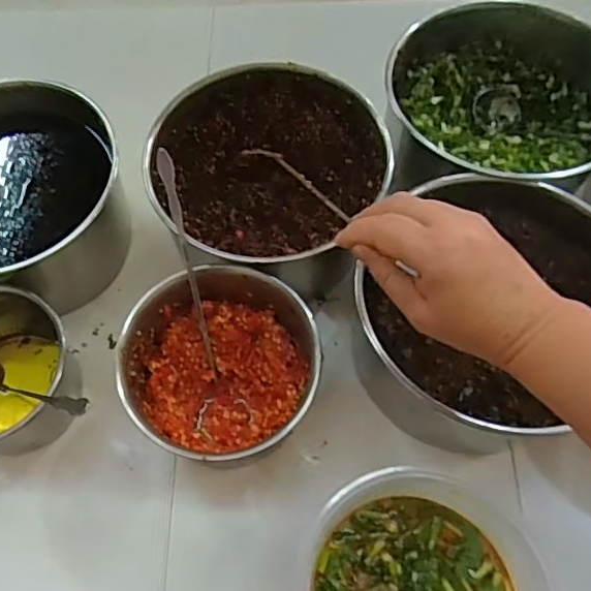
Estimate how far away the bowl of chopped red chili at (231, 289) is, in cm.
51.6
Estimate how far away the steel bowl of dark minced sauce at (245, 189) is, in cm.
58.0
